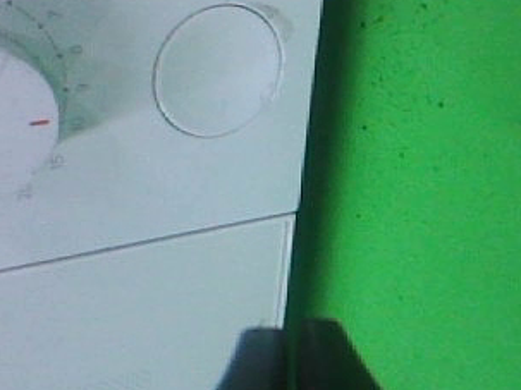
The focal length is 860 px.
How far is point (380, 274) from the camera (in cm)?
23.5
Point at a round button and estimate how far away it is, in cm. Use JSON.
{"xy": [217, 71], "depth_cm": 21.4}
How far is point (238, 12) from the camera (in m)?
0.211
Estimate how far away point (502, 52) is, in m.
0.185
